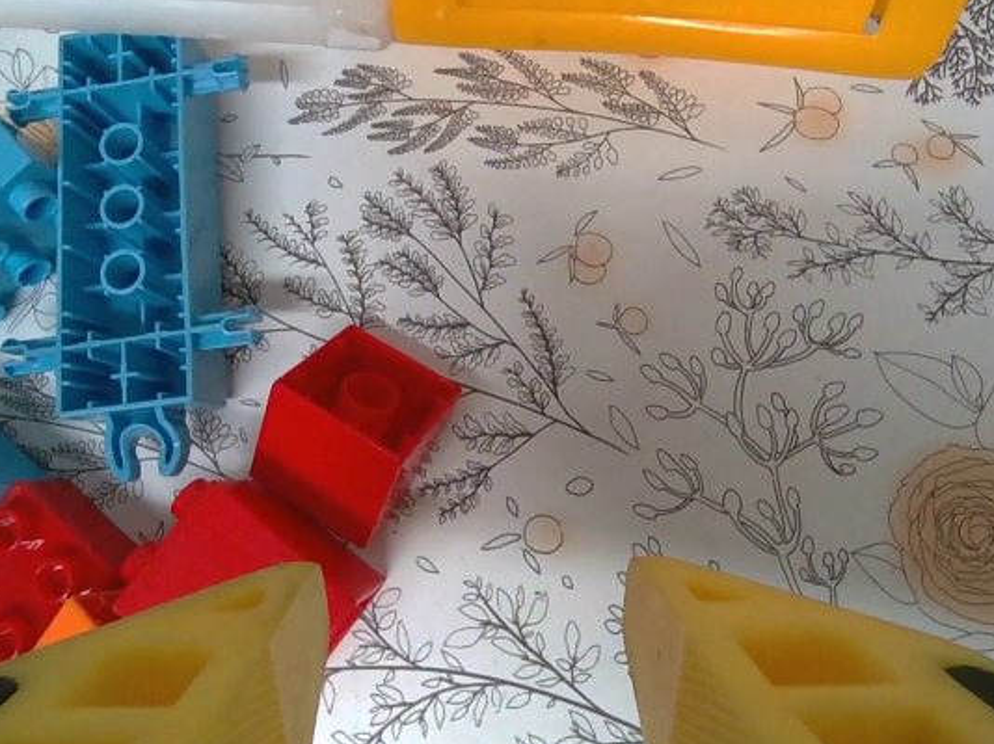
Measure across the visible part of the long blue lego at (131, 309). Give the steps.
Actual size: about 10.8 cm
Edge pixels: (130, 480), (133, 36)
Size in pixels = sqrt((133 - 130)^2 + (480 - 36)^2) = 444 px
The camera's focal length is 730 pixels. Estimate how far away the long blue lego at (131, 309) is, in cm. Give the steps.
Distance = focal length * actual size / size in pixels = 730 * 10.8 / 444 = 17.8 cm
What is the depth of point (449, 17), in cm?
16.2
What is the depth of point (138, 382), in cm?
16.1
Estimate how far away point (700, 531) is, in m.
0.165
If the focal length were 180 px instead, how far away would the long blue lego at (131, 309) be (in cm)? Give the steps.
Distance = focal length * actual size / size in pixels = 180 * 10.8 / 444 = 4.4 cm
